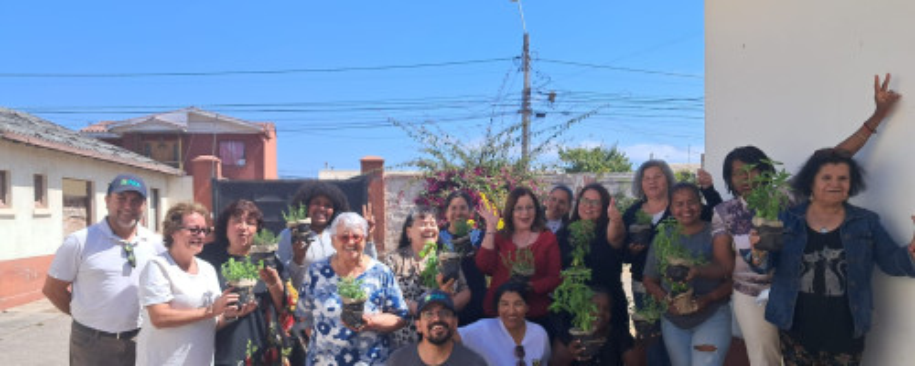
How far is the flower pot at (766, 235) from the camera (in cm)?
322.5
